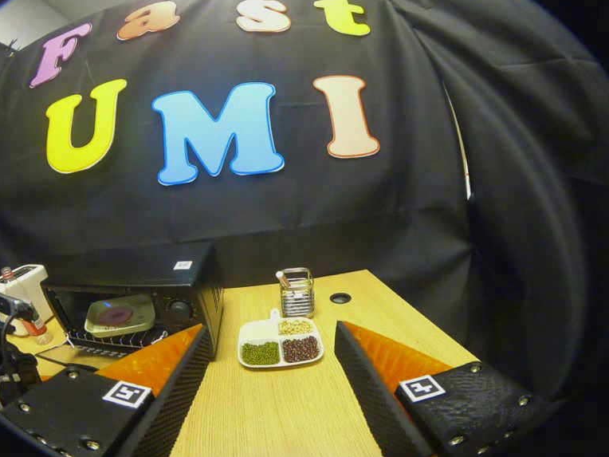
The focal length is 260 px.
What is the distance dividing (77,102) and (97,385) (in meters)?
0.967

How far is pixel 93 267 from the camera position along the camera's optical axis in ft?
1.324

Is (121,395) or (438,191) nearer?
(121,395)

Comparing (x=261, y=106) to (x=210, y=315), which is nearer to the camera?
(x=210, y=315)

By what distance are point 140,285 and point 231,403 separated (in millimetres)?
261

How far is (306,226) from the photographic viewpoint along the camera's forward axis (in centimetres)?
75.0

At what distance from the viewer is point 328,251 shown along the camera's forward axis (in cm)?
77.8

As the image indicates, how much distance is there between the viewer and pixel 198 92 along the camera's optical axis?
607 mm

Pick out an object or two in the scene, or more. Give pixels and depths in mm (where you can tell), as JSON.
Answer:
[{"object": "oven", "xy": [138, 289], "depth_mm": 338}, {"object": "plate", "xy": [119, 316]}]

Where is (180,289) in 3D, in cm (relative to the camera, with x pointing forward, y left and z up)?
(35.1, 18.8, -10.8)

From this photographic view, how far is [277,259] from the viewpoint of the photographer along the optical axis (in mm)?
749

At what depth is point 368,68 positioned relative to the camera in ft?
2.315

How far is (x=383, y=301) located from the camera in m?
0.623

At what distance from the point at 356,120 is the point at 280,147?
0.263m

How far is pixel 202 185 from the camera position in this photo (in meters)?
0.662

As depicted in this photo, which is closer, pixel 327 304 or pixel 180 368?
pixel 180 368

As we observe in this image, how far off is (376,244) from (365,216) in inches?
4.42

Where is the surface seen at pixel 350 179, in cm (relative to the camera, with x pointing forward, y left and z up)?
(75.0, -14.1, 16.4)
